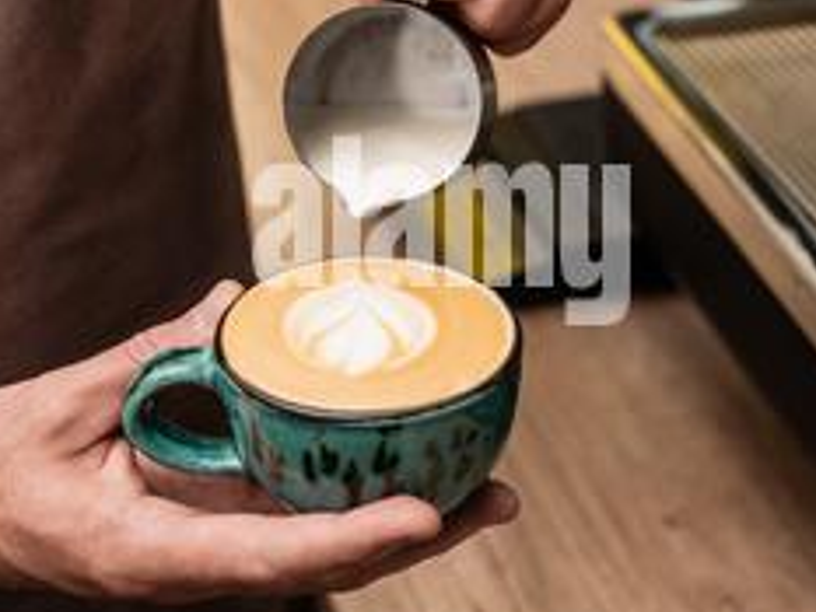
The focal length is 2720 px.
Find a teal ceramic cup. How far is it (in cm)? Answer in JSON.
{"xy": [327, 438], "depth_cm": 87.8}
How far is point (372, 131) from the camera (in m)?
1.006
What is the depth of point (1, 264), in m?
1.118
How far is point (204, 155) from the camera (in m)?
1.220
